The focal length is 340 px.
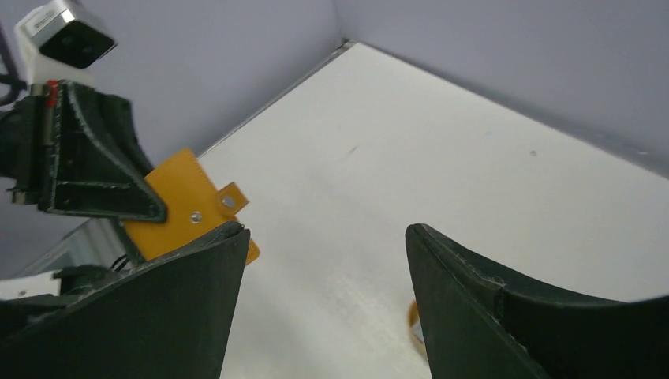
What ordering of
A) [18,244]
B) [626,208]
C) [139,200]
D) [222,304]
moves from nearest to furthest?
[222,304] → [139,200] → [626,208] → [18,244]

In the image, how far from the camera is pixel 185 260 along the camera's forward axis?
94 mm

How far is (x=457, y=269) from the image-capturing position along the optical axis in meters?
0.092

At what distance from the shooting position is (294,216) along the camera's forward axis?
0.631 m

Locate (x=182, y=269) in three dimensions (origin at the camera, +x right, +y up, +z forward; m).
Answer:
(-0.039, -0.022, 0.089)

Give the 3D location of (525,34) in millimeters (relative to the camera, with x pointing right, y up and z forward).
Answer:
(323, 257, 563)

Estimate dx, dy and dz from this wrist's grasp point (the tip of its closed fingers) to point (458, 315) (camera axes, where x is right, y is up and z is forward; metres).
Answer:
(0.036, -0.016, -0.060)

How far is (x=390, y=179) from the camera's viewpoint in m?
0.631

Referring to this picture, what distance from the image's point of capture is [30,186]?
241 millimetres

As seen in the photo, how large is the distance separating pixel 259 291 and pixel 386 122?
1.371ft

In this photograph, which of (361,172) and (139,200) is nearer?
(139,200)

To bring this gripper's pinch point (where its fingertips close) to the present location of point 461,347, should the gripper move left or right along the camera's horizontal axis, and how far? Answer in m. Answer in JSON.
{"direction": "right", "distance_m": 0.036}

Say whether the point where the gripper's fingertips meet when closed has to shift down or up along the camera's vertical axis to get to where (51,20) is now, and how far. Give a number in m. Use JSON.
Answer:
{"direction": "up", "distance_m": 0.139}

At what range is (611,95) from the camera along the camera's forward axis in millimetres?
525

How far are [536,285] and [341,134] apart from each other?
2.166 feet

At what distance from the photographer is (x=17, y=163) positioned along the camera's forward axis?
24.2 centimetres

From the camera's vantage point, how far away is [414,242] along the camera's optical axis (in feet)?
0.442

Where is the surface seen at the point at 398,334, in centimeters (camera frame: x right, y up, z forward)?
(9.5, -20.7, 47.8)

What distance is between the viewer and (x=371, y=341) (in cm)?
48.0

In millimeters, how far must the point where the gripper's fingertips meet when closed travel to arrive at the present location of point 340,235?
442

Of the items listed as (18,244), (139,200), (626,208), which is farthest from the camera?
(18,244)

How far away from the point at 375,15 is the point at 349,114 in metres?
0.256

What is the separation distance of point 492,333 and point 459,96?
2.361ft

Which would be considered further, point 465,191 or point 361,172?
point 361,172

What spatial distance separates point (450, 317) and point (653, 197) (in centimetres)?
61.2

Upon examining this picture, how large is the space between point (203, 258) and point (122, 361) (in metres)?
0.038

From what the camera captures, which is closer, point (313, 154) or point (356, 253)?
point (356, 253)
